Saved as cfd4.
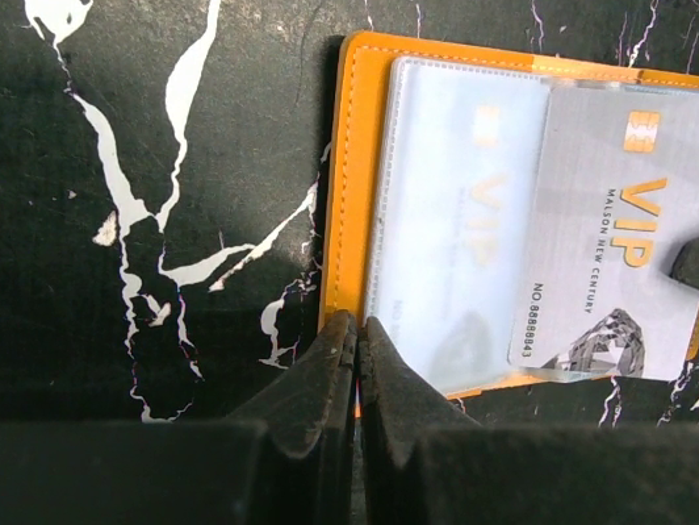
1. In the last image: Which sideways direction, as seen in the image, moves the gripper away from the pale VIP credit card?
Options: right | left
left
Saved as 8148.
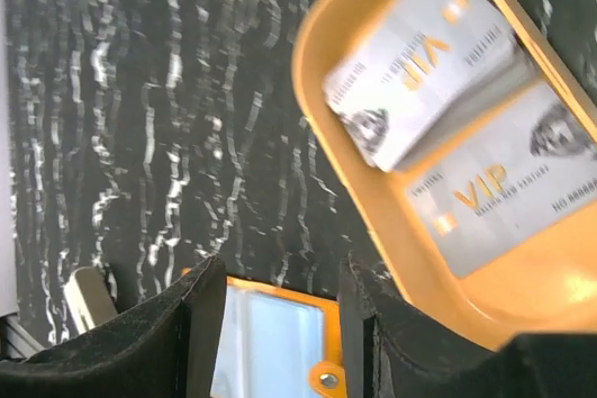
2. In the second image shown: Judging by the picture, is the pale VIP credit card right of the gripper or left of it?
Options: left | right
right
